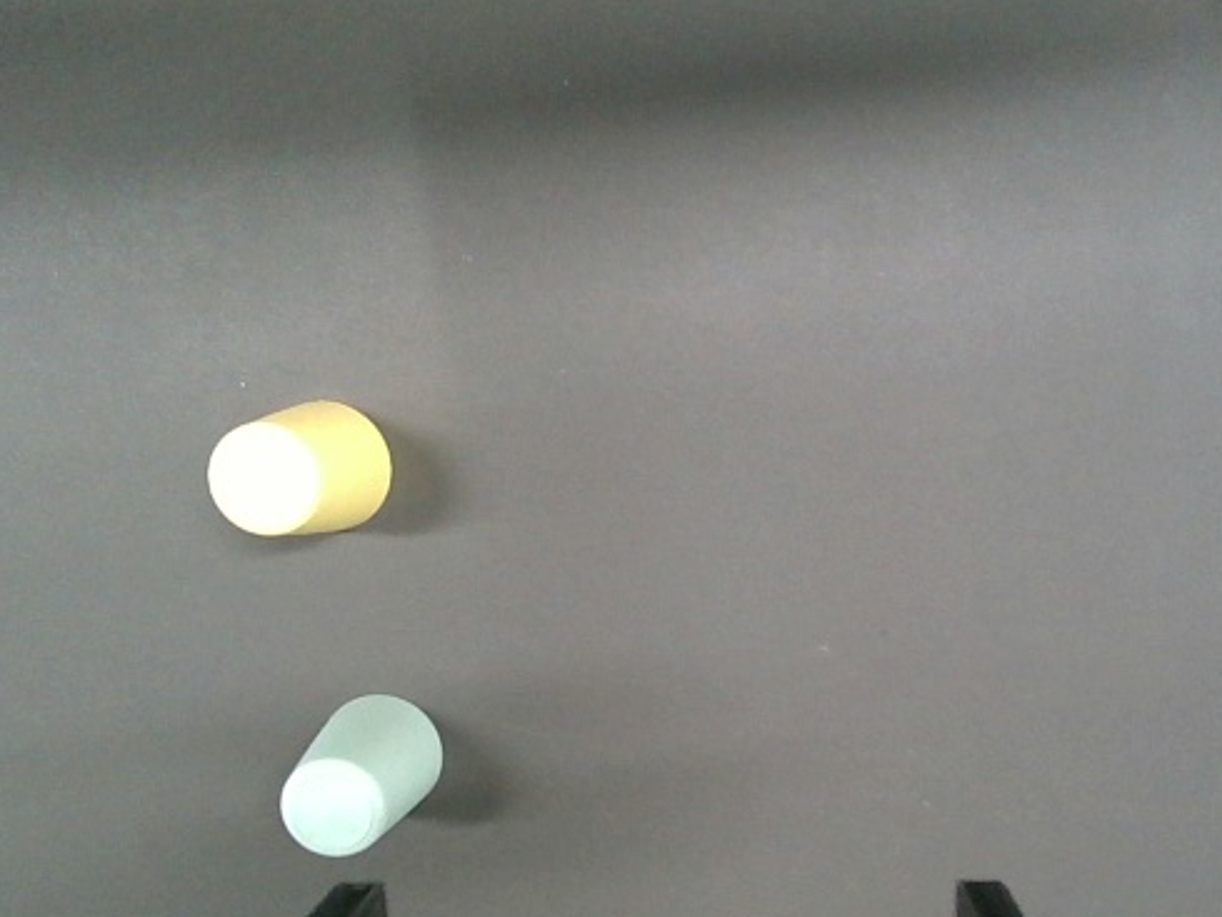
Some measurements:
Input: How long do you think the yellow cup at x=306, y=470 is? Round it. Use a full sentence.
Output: The longest visible dimension of the yellow cup at x=306, y=470 is 10 cm.
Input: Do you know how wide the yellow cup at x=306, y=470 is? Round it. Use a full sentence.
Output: Width-wise, the yellow cup at x=306, y=470 comes in at 7 cm.
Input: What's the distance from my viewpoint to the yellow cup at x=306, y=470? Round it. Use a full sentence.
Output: The yellow cup at x=306, y=470 has a depth from the camera of 48 cm.
